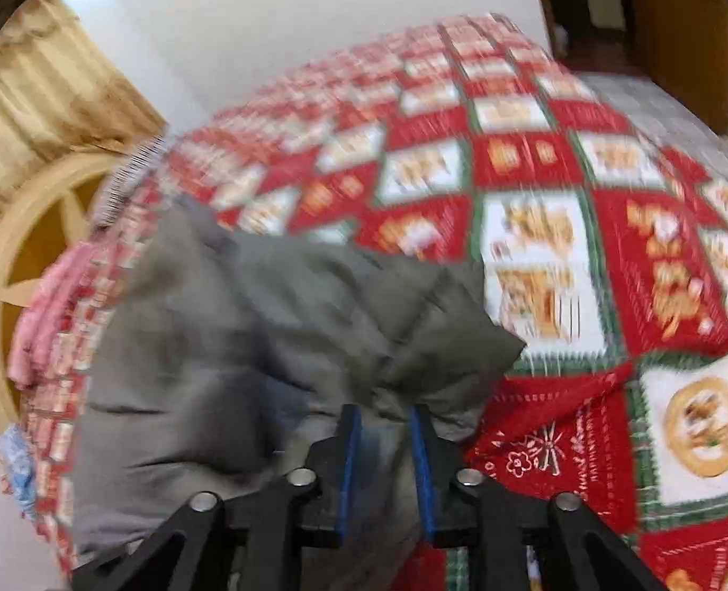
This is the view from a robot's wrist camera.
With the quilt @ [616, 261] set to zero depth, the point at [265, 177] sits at 284 mm.
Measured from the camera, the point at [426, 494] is 68 mm away.
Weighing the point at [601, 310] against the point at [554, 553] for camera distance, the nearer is the point at [554, 553].
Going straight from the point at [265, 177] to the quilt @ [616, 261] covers 451 mm.
